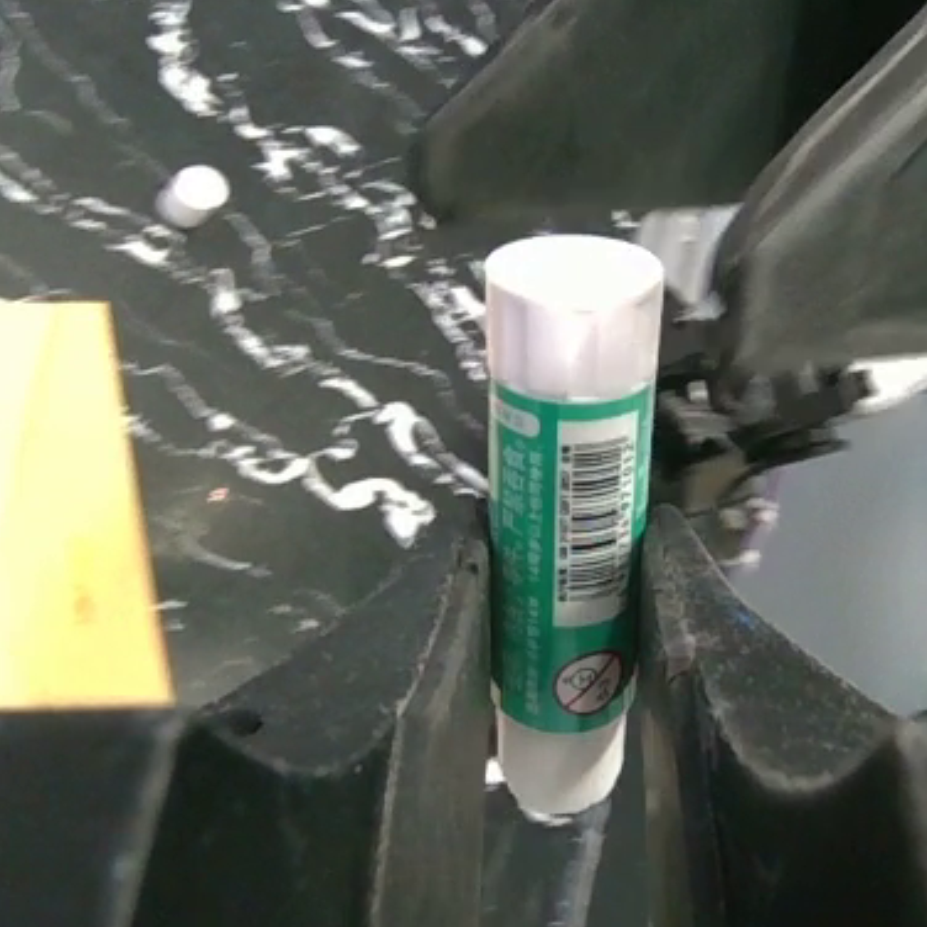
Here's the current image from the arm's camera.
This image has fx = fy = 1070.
(1) Please work out how wide the small glue stick at pixel [575, 287] is. [metres]
Solution: 0.018
(2) Camera-wise, the small glue stick at pixel [575, 287] or the small white cap at pixel [198, 188], which is closer?
Solution: small glue stick
